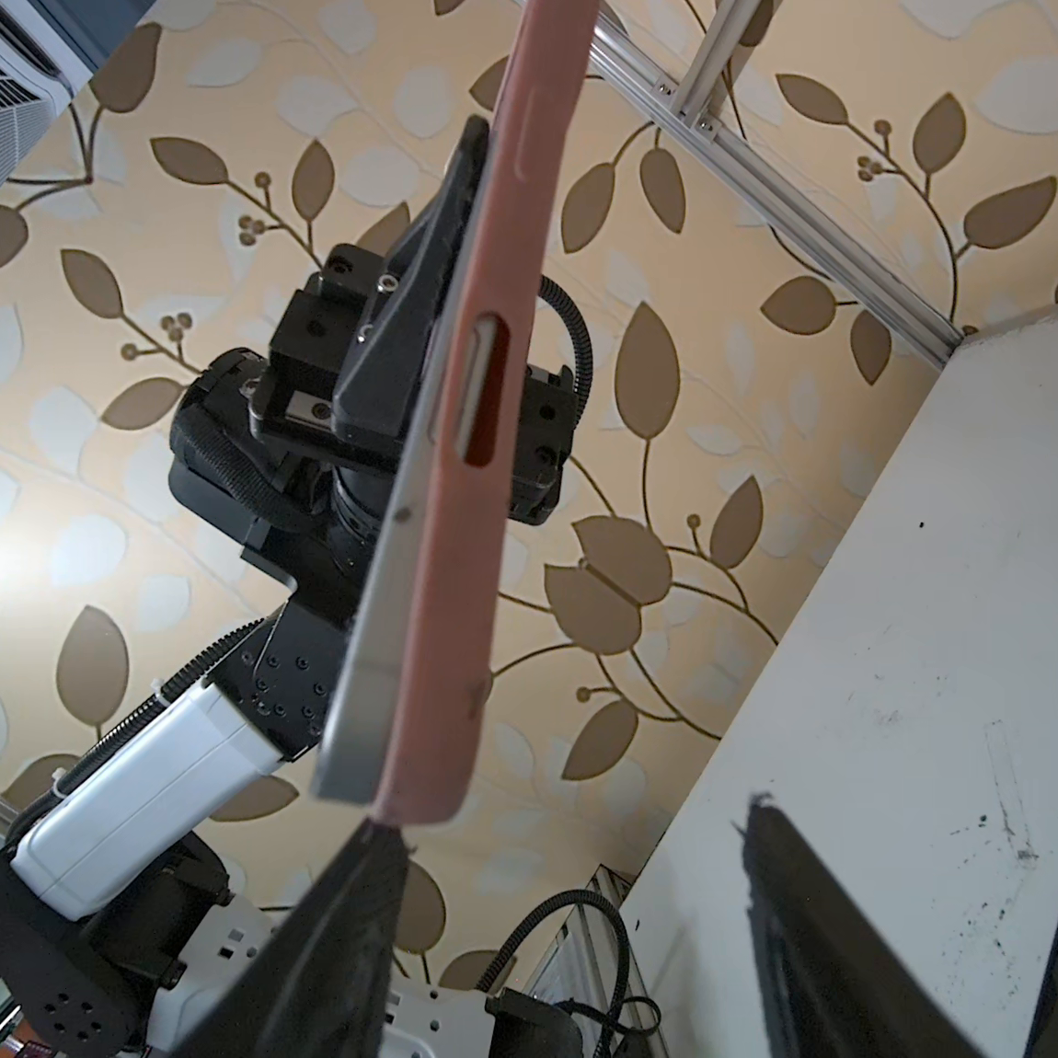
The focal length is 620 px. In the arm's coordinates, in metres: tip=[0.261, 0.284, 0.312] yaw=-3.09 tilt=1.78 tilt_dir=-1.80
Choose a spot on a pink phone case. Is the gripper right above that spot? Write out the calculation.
Pink phone case: at (488, 337)
Spot straight below the gripper: right of the picture
Offset right in the picture ≈ 0.050 m, ignoring height (the point only appears left of the landing spot because of the viewpoint)
Offset up in the picture ≈ 0.010 m
Picture right, in the arm's axes = (cos(yaw), sin(yaw)) = (cos(-3.09), sin(-3.09)) = (-0.999, -0.052)
Picture up, in the arm's axes = (-sin(yaw), cos(yaw)) = (0.052, -0.999)
Move = offset right * picture right + offset up * picture up = 0.050 * (-0.999, -0.052) + 0.010 * (0.052, -0.999) = (-0.049, -0.013) m
Target = tip + move = (0.261, 0.284) + (-0.049, -0.013) = (0.212, 0.271) m
Distance to move = sqrt((-0.049)^2 + (-0.013)^2) = 0.051 m
Lined up (within 0.02 m)? 0.051 >= 0.02, so no
